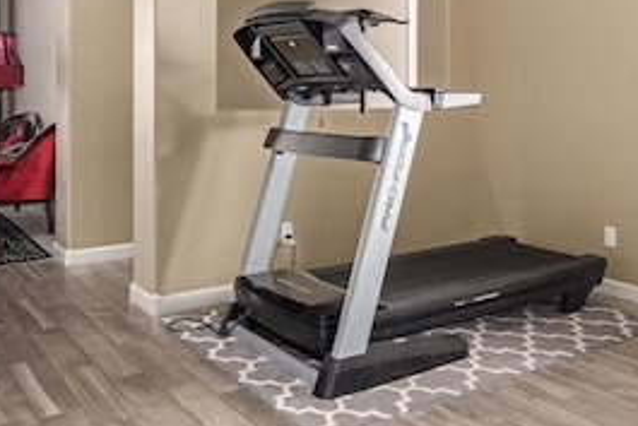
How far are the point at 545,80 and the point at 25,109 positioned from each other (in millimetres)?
5385

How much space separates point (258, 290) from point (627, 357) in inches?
65.7

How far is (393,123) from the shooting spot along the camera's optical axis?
10.2ft

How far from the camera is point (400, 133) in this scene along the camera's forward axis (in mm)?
3107

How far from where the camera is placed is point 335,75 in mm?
3240

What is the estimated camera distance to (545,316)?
3988 millimetres

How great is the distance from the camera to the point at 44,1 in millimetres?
6742

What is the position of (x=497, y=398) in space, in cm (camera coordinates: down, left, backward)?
(70, -70, -302)

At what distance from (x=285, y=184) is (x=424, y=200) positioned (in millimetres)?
1613

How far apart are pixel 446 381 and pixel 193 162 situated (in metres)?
1.79

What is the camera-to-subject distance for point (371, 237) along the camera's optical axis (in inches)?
123

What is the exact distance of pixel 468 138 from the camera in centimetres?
512

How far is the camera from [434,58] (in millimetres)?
5157

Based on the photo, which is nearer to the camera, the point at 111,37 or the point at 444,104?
the point at 444,104

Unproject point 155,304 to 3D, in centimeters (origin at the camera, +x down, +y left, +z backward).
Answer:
(45, 85, -408)

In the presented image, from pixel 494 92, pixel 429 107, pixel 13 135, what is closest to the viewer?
pixel 429 107

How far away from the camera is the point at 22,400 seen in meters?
3.08

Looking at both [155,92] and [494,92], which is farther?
[494,92]

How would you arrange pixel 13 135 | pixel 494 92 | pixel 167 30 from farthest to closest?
pixel 13 135, pixel 494 92, pixel 167 30

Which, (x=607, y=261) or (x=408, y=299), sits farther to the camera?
(x=607, y=261)

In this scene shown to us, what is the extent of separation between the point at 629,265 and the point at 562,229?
47 cm

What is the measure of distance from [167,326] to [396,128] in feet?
5.32

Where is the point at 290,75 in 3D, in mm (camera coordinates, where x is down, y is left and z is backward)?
(-653, 133, -3486)
